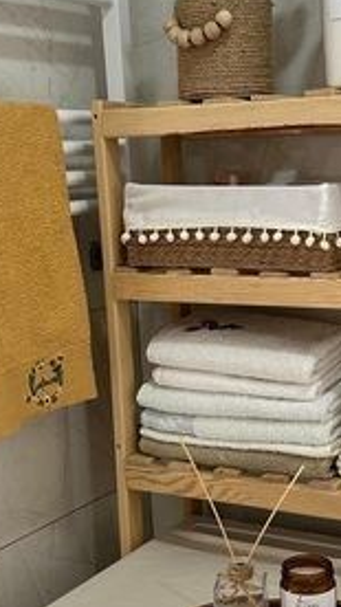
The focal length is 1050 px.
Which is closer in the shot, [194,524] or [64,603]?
[64,603]

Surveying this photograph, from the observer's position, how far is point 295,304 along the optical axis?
1.32m

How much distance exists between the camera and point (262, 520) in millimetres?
1653

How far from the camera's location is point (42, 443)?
1595mm

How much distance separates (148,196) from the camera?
1.45m

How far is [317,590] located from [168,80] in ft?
2.83

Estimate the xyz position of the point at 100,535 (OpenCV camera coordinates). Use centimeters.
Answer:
(-11, 38, 171)

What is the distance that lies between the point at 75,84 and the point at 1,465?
0.59 metres

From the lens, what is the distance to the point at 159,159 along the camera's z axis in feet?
5.53

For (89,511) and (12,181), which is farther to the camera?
(89,511)

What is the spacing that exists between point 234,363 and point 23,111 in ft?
1.42

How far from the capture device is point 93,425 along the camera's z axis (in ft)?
5.56

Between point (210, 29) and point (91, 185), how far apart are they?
14.1 inches

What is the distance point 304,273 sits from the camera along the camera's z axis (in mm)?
1331

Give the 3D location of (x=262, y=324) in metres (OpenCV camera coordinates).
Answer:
(0.14, 0.03, 1.53)

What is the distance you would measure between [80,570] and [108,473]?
0.16m

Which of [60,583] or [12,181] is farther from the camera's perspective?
[60,583]

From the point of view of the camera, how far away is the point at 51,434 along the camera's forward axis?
1.61 meters

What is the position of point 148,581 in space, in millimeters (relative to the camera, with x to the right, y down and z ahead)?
(-30, 380, 1429)

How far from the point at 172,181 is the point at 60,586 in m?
0.65

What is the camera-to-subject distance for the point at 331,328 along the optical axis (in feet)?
4.83
